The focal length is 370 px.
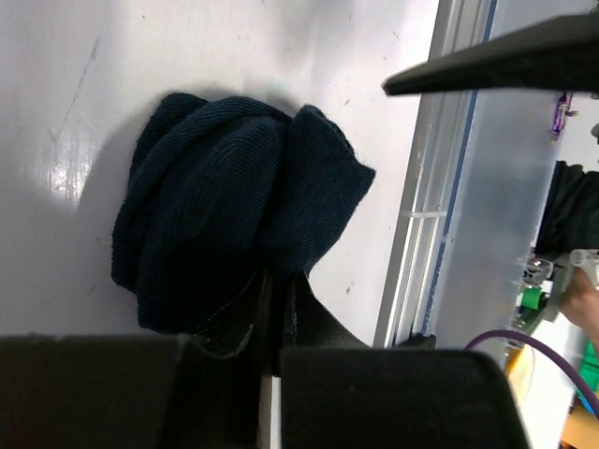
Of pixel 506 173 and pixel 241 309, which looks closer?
pixel 241 309

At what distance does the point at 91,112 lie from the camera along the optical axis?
96 mm

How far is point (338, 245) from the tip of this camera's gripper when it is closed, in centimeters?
5.5

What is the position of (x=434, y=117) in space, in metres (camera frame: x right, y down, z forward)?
(0.093, -0.074, 0.248)

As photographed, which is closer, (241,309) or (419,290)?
(241,309)

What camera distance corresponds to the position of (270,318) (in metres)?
0.09

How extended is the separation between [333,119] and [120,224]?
108mm

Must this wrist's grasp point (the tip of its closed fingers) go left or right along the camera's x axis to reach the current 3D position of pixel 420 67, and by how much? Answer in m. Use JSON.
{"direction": "right", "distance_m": 0.048}

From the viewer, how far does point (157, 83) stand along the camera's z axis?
0.353 ft

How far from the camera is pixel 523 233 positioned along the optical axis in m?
0.57

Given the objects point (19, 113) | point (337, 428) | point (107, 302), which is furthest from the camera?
point (107, 302)

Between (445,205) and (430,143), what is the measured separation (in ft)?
0.21

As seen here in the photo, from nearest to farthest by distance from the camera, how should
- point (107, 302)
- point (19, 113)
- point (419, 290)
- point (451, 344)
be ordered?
point (19, 113) < point (107, 302) < point (419, 290) < point (451, 344)

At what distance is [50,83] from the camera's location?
88mm

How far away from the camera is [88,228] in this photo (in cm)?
10.2

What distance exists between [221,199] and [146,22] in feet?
0.17

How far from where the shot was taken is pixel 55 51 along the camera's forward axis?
0.288ft

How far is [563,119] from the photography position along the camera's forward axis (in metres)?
0.56

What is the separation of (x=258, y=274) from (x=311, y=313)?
3.9 centimetres

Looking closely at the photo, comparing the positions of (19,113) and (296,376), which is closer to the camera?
(296,376)

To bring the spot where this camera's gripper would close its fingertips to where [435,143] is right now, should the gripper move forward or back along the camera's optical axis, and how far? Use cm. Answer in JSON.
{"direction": "forward", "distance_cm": 10.9}

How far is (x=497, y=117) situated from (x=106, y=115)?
35.0 cm

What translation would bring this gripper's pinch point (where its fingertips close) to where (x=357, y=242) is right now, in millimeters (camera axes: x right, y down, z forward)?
(40, -9, 62)

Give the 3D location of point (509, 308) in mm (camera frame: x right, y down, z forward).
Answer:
(362, 139, 622)

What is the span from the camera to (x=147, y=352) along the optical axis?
0.03 metres

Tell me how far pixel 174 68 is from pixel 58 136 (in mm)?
39

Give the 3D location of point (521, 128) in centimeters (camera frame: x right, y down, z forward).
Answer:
(26.0, -11.5, 42.2)
